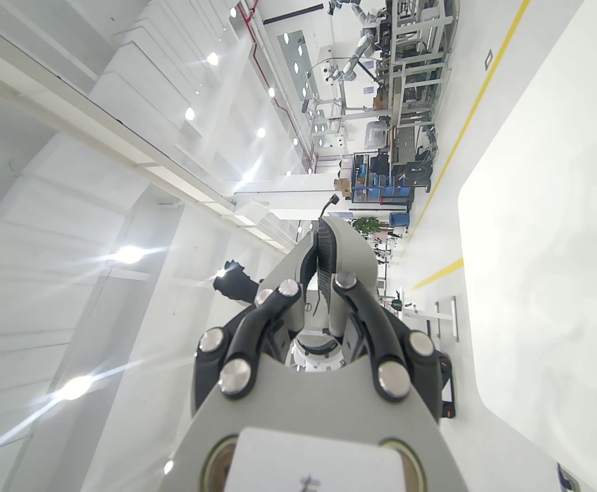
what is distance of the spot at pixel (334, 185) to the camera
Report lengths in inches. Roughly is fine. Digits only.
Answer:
213
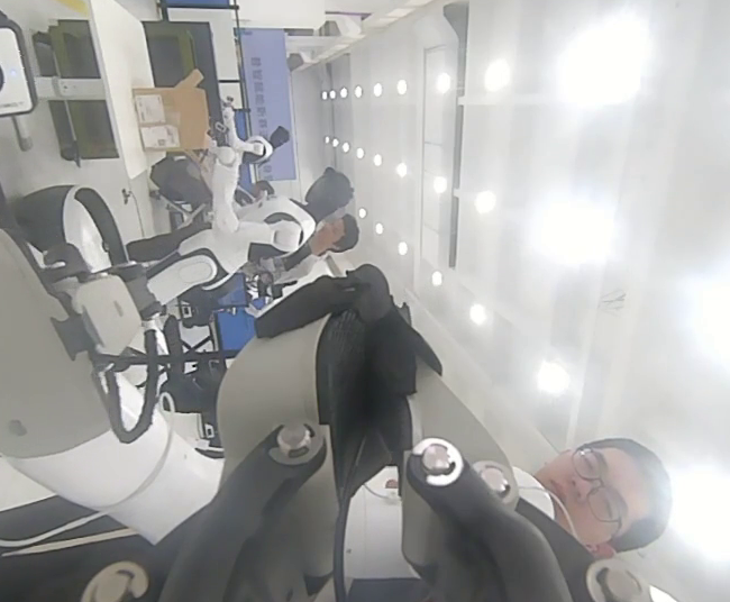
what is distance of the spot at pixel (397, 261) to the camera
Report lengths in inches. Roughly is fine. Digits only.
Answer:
296
